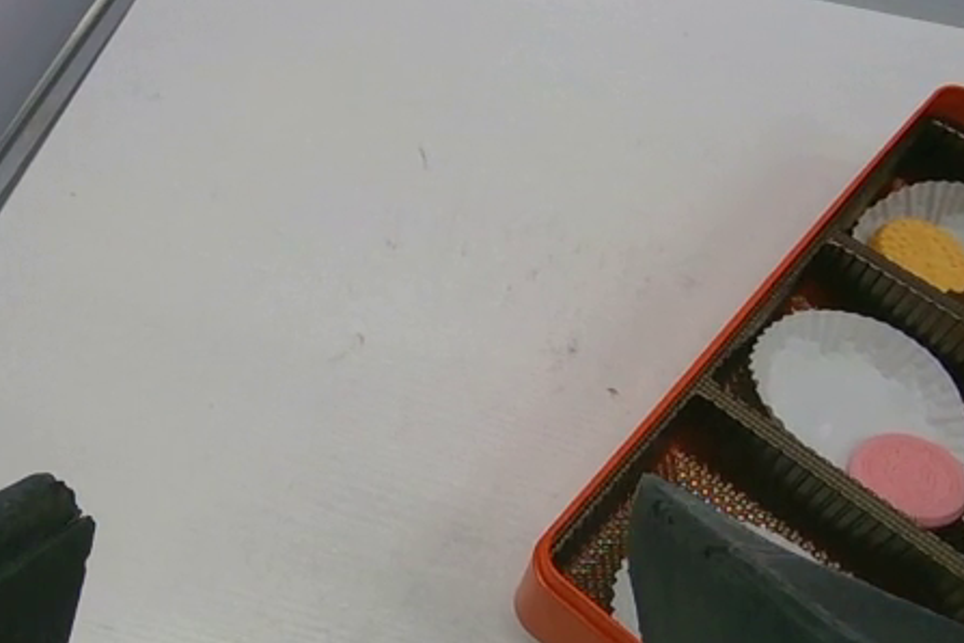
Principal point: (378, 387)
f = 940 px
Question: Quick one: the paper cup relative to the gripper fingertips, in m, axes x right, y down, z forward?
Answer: (0.212, -0.022, 0.257)

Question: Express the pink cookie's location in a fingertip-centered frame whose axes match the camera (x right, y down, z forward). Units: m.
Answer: (0.219, 0.021, 0.226)

